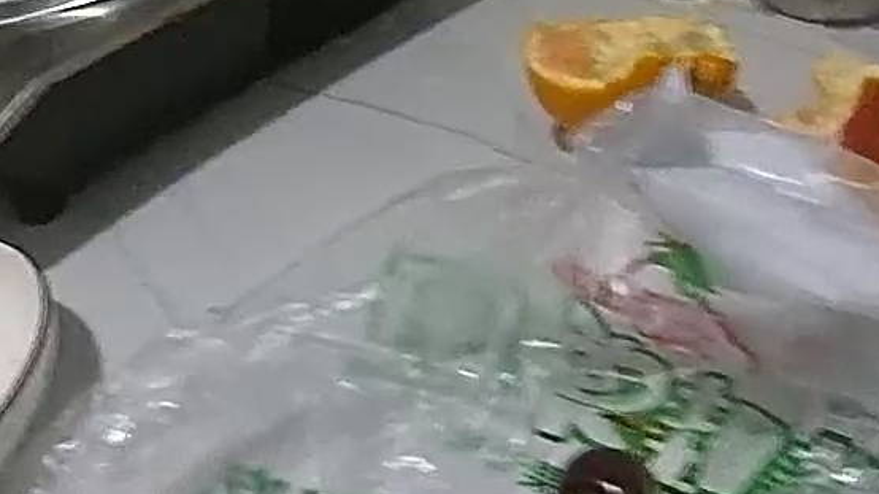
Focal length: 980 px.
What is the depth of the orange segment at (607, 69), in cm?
40.0
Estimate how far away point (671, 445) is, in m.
0.276
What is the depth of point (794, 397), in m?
0.263
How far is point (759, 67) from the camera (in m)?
0.492
